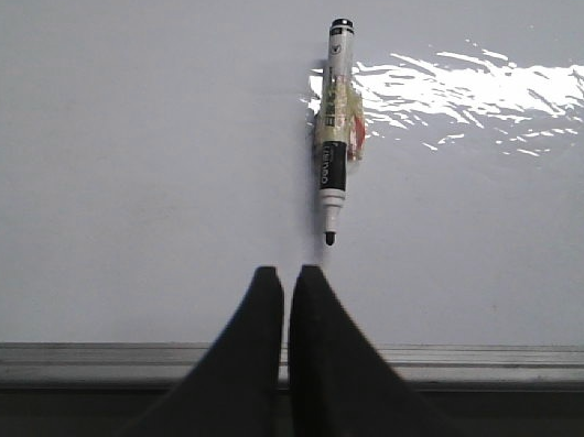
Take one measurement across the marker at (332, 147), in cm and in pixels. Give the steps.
Actual size ≈ 13.3 cm
Edges: (328, 244), (338, 19)
Size in the image = √((338 − 328)² + (244 − 19)²) = 225 px
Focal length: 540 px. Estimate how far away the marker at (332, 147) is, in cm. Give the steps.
Depth = focal length × actual size / size in the image = 540 × 13.3 / 225 = 31.9 cm
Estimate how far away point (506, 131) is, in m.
0.336
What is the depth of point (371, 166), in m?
0.324
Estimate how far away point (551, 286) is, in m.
0.301
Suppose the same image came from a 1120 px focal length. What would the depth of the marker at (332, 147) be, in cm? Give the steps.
Depth = focal length × actual size / size in the image = 1120 × 13.3 / 225 = 66.2 cm
